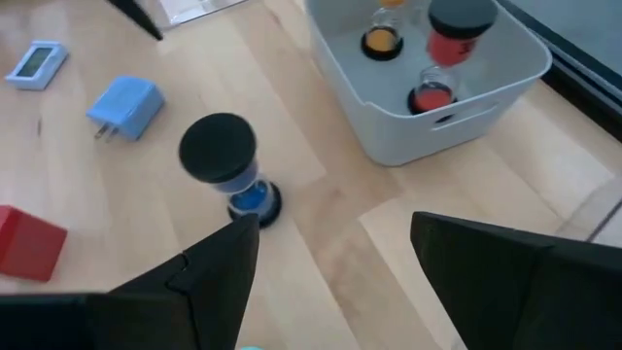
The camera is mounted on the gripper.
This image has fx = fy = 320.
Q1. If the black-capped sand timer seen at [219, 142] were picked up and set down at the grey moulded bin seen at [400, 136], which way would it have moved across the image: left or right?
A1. right

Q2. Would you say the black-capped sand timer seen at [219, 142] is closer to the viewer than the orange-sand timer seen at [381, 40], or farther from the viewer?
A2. closer

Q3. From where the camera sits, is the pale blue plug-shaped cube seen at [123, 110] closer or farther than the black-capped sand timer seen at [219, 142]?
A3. farther

